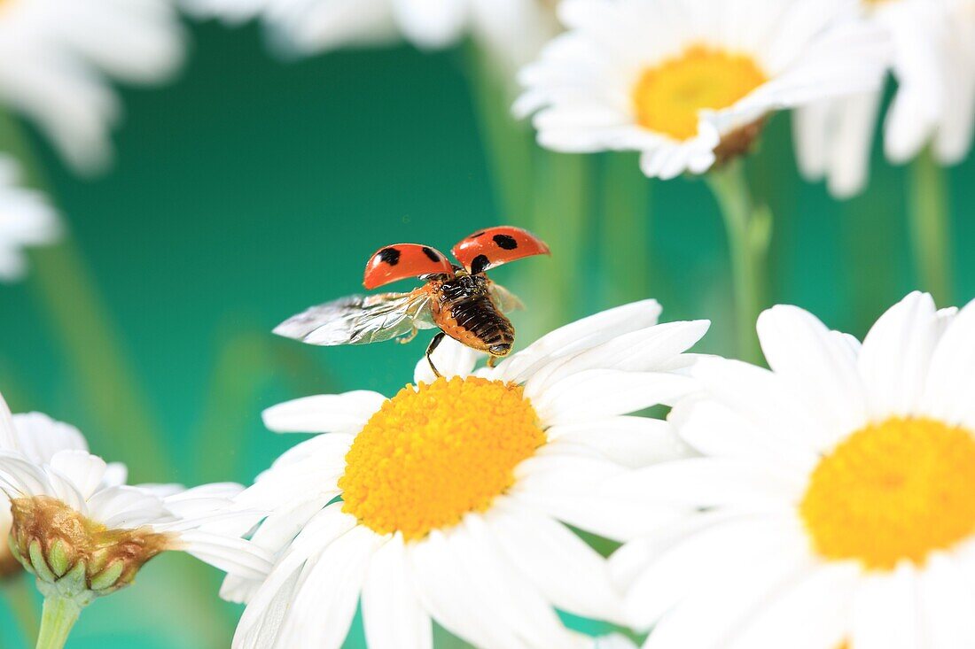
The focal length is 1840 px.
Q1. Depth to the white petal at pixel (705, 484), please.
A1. 9.3 cm

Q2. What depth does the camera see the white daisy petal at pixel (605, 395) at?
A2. 10.3 cm

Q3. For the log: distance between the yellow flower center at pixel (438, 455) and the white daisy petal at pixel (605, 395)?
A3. 1.0 cm

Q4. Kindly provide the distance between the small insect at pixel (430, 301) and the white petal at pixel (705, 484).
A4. 2.9 cm

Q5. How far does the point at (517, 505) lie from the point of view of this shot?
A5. 9.8 cm

